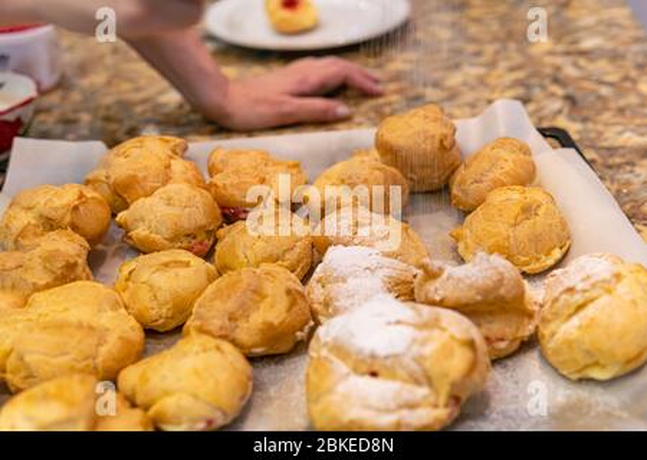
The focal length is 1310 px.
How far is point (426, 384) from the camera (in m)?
0.537
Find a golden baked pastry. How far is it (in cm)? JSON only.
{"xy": [393, 368], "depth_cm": 53.7}
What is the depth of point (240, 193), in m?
0.673
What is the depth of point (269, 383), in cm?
58.3
